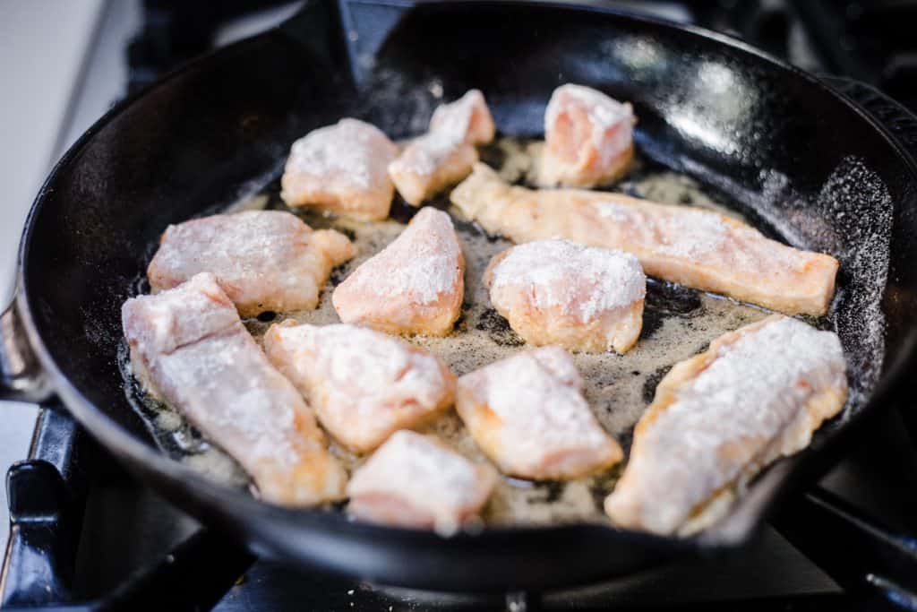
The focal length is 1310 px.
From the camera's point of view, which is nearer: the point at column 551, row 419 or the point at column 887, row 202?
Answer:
the point at column 551, row 419
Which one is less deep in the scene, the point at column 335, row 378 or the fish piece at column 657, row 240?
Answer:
the point at column 335, row 378
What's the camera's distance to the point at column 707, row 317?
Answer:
44.0 centimetres
